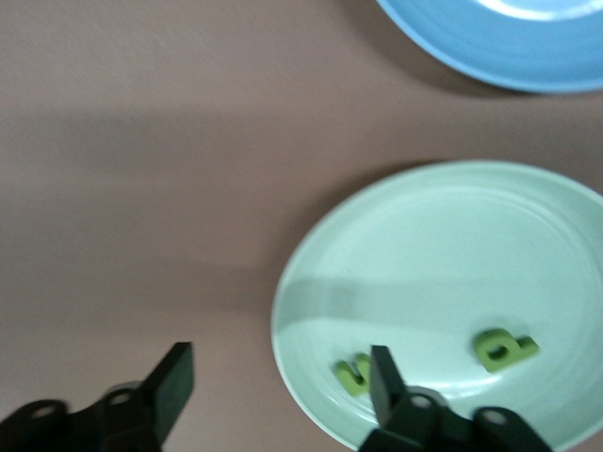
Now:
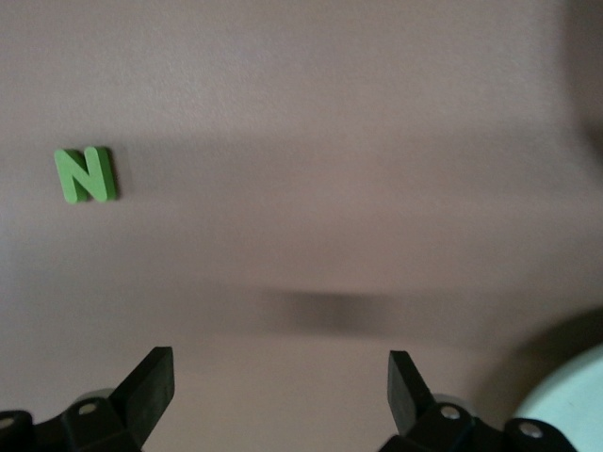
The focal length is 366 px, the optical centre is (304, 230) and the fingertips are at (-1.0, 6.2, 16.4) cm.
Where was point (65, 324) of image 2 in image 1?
out of view
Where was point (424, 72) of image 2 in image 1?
out of view
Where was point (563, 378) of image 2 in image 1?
[337, 231]
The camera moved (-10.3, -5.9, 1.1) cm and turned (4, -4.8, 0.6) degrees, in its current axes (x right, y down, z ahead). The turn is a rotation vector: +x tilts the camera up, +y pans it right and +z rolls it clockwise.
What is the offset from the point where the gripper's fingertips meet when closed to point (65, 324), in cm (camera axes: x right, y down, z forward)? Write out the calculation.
Same point in image 1: out of view, so can't triangulate
Estimated depth ≈ 25.7 cm
Right of the camera ≈ -17.0 cm
Down from the camera ≈ 6.7 cm
From the fingertips = (right, down, depth) - fingertips = (-17.0, 6.7, 25.7) - (-1.0, 6.2, 16.4) = (-16.0, 0.5, 9.3) cm
If I closed now, would that point be between the fingertips? no
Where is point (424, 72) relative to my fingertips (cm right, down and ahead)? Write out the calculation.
Same point in image 1: out of view, so can't triangulate
Estimated depth ≈ 16.8 cm
Right of the camera = (x - centre x) · depth / focal length = (424 - 304) · 16.8 / 366 = 5.5 cm
Down from the camera = (y - centre y) · depth / focal length = (72 - 230) · 16.8 / 366 = -7.3 cm
From the fingertips = (right, down, depth) - fingertips = (5.5, -7.3, 16.8) - (-1.0, 6.2, 16.4) = (6.5, -13.5, 0.4) cm
If I closed now, would that point be between the fingertips? no
